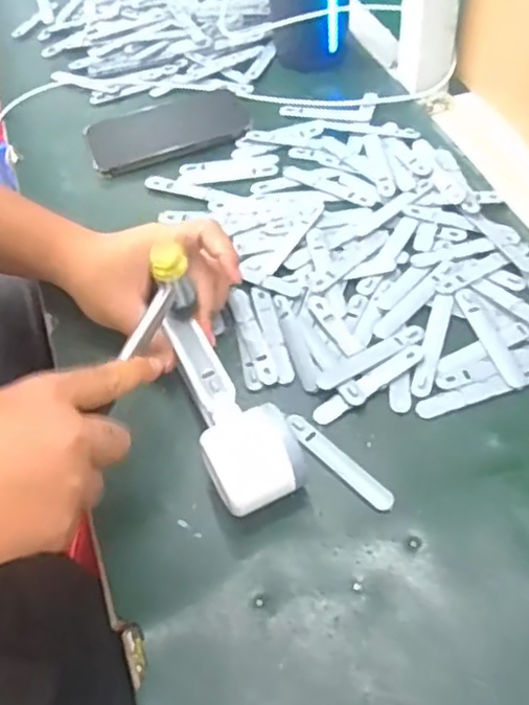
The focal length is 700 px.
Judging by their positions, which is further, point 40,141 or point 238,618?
point 40,141

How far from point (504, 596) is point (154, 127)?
0.543 m

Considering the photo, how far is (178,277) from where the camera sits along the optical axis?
485 mm

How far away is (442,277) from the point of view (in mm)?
561

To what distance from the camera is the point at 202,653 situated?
16.49 inches

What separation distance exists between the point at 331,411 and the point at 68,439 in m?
0.204

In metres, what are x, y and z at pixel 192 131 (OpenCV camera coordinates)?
(-0.073, -0.225, 0.706)

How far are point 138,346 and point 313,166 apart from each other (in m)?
0.293

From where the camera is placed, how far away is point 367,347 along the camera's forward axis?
1.749ft

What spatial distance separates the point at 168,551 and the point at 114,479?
2.67 inches

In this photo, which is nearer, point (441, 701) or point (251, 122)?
point (441, 701)

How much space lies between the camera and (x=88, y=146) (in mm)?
708

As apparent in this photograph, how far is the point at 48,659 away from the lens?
0.494 m

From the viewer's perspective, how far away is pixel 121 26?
835 millimetres

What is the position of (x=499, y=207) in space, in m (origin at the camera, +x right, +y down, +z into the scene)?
(0.204, -0.126, 0.603)

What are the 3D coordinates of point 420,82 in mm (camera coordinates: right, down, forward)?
(159, -274, 700)

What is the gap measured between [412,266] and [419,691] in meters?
0.316

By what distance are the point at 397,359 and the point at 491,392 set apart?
7.1 cm

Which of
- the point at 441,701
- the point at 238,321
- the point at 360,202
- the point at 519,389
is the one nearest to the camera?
the point at 441,701

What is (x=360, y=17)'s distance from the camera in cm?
79.1

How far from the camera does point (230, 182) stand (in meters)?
0.665

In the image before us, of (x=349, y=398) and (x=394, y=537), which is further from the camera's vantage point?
(x=349, y=398)

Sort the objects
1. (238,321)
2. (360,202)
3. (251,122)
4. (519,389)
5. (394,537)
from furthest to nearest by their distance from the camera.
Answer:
(251,122), (360,202), (238,321), (519,389), (394,537)
